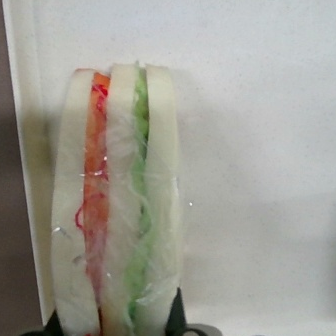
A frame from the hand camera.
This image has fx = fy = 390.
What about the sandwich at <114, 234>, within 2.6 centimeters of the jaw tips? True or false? false
